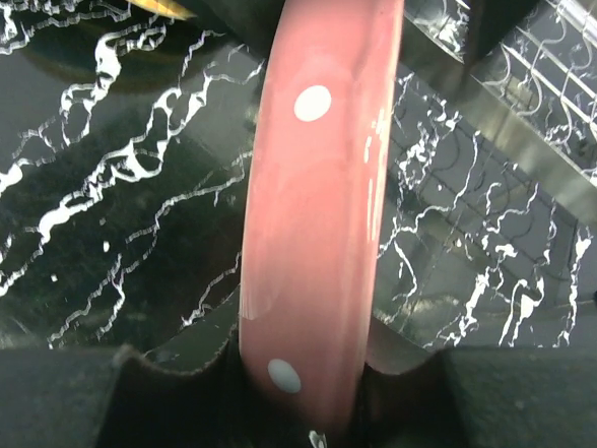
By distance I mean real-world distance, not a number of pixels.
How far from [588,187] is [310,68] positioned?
11.57 inches

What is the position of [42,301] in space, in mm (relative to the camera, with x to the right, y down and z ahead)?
(-132, 40, 201)

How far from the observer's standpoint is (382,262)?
28.8cm

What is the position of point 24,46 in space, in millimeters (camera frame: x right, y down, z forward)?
(-170, -110, 244)

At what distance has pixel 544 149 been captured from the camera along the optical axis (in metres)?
0.285

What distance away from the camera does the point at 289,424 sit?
84 millimetres

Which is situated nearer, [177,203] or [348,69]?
[348,69]

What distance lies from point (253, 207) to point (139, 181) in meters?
0.181

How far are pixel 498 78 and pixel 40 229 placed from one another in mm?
378

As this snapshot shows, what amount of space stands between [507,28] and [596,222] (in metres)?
0.305

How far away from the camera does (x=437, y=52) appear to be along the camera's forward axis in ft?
0.901

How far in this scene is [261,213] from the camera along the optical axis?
0.083m

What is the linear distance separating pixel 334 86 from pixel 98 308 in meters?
0.188

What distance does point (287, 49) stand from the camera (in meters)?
0.087

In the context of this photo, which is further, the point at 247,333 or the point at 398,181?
the point at 398,181

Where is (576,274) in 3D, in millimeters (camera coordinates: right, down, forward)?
(256, 47, 364)

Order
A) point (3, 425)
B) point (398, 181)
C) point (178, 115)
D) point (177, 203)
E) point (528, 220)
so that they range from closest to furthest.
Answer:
point (3, 425) → point (177, 203) → point (178, 115) → point (398, 181) → point (528, 220)

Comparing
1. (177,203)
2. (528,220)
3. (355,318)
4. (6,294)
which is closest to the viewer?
(355,318)

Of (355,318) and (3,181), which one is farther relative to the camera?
(3,181)

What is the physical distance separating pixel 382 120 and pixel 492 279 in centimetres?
29.0

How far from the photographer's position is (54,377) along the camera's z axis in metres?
0.043

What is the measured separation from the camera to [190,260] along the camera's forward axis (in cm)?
23.7

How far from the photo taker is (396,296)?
28.2cm
